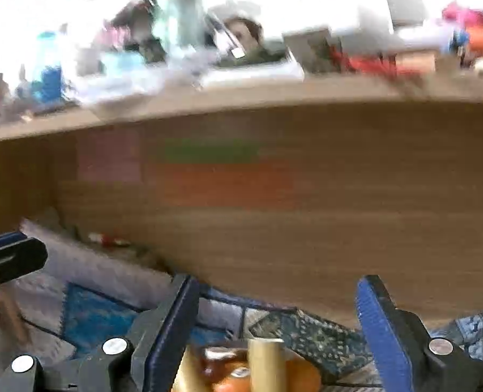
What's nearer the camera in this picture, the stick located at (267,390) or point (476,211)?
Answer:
stick located at (267,390)
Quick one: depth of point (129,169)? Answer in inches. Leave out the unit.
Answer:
20
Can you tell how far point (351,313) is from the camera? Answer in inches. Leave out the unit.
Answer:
17
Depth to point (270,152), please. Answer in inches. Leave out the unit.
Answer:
17
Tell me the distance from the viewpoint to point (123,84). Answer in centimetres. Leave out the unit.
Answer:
22
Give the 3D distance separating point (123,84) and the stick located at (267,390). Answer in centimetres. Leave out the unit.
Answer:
30
